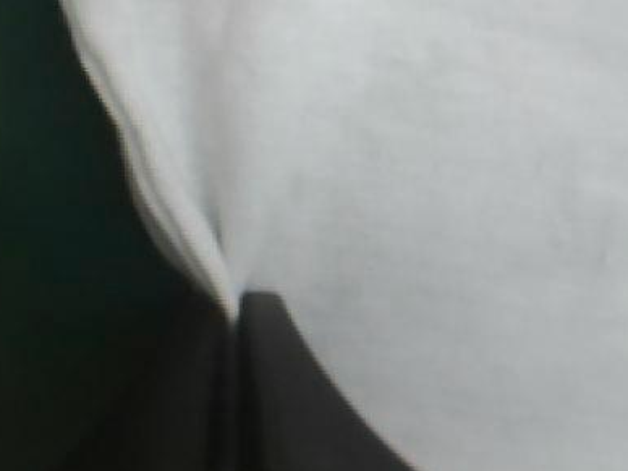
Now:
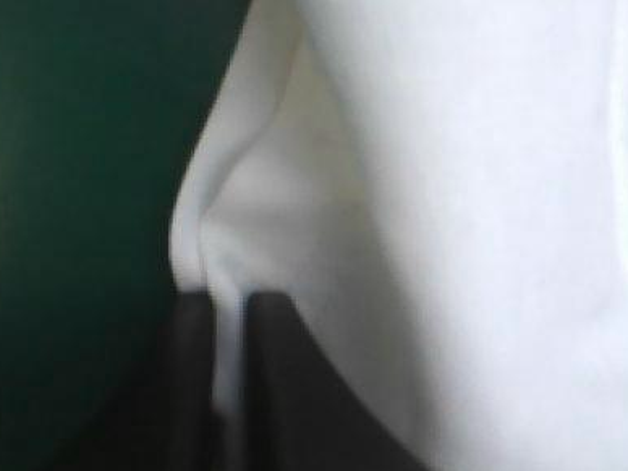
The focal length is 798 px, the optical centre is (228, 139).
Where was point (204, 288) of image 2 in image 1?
moved
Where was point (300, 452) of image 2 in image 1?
on the gripper
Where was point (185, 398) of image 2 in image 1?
on the gripper
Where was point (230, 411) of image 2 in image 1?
moved
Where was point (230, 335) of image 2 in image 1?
moved
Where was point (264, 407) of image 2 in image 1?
on the gripper
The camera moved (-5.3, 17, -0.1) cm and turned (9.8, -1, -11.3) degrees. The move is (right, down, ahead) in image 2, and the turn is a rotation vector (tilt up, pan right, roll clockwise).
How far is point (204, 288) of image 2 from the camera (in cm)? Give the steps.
Match in image 1: it moved, so can't triangulate
Estimated depth ≈ 11.6 cm
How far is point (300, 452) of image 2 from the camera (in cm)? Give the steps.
Match in image 1: it moves with the camera, so can't triangulate
Estimated depth ≈ 7.6 cm
